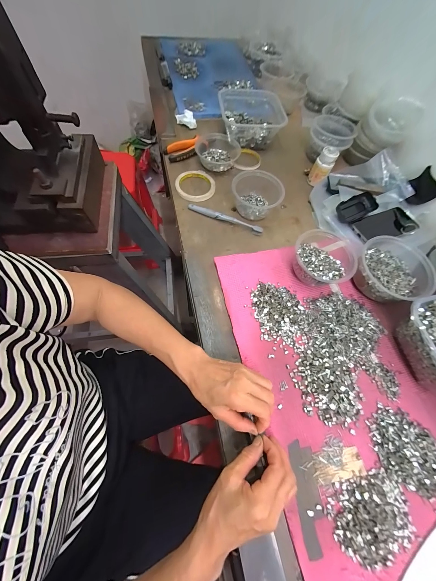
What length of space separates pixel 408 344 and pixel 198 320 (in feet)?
1.21

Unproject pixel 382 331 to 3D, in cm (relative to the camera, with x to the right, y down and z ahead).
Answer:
(31.0, 7.7, 40.3)

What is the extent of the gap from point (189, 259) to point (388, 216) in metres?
0.50

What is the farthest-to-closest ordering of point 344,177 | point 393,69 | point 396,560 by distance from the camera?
point 393,69, point 344,177, point 396,560

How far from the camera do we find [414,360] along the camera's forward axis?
0.36 m

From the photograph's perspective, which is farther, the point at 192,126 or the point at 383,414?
the point at 192,126

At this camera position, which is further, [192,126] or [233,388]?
[192,126]

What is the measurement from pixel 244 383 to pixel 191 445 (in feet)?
2.62

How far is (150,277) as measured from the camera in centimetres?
118.5

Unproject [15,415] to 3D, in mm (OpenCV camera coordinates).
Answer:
(-185, 114, 196)

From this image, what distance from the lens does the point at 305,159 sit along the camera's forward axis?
0.64 metres

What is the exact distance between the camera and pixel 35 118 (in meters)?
0.36

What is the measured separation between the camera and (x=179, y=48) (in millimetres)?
751

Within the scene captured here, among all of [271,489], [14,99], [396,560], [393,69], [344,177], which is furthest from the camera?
[393,69]

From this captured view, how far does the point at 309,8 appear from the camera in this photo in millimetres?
673

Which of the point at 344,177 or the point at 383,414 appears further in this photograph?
the point at 344,177

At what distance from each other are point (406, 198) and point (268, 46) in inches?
27.99

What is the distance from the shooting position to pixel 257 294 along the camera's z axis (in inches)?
16.34

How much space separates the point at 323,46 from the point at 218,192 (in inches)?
30.39

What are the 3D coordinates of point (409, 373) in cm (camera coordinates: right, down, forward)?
(34.0, 14.8, 38.0)

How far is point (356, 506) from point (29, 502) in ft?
1.27

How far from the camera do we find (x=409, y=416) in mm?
349

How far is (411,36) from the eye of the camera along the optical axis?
0.79 m
